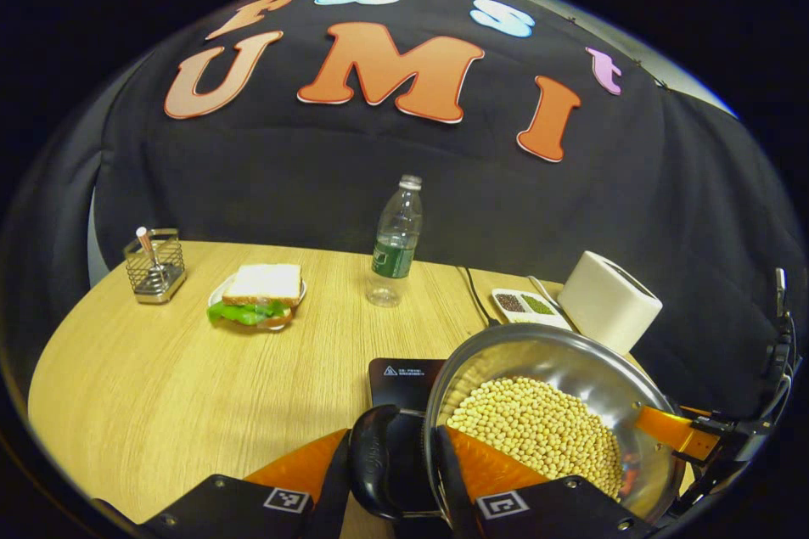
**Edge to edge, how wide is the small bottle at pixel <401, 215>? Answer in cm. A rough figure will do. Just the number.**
6

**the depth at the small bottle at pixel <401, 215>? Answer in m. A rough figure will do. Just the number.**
0.35

